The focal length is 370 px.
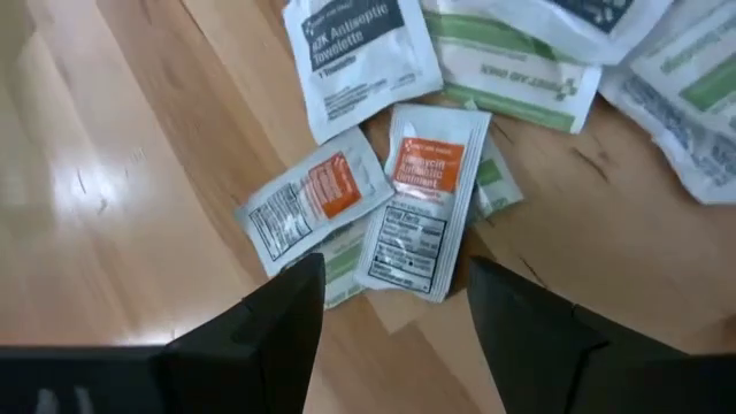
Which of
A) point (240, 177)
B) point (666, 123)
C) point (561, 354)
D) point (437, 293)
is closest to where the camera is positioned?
point (561, 354)

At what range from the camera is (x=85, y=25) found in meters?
0.193

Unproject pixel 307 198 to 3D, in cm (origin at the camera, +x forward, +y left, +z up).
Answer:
(13.5, 2.3, 0.4)

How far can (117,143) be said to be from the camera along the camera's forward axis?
180mm

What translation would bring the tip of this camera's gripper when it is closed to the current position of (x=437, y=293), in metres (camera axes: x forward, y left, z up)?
(0.007, -0.011, -0.007)

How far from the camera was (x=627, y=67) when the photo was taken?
0.093 m

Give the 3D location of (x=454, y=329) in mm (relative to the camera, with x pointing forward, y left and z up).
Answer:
(115, -26, -37)

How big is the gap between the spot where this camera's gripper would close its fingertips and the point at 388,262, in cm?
1.4

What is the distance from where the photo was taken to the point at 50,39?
8.08 inches

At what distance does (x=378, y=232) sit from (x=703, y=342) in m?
0.090

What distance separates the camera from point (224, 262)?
152 millimetres

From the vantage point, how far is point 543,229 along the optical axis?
0.348 ft

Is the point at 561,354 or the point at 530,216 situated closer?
the point at 561,354

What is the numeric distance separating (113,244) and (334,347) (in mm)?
127

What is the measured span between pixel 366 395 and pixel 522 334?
0.070 meters

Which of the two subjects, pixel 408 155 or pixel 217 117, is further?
pixel 217 117

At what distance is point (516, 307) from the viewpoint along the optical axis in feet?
0.257

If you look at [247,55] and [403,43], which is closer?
[403,43]

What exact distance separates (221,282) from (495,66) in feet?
0.422

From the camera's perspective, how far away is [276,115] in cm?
14.4

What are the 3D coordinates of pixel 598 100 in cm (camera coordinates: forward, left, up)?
(10.1, -6.2, 3.0)

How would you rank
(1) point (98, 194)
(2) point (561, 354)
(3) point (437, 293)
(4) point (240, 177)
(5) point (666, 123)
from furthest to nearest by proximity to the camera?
(1) point (98, 194) → (4) point (240, 177) → (3) point (437, 293) → (5) point (666, 123) → (2) point (561, 354)

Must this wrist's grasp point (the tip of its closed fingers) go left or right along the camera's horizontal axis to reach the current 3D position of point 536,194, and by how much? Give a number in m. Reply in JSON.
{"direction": "right", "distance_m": 0.038}

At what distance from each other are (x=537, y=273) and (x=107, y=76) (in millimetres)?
214

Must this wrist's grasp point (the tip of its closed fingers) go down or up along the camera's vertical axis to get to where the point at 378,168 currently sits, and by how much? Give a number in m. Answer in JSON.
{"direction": "up", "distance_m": 0.033}

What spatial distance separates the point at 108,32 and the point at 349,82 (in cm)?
14.4

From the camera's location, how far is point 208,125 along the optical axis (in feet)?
0.516
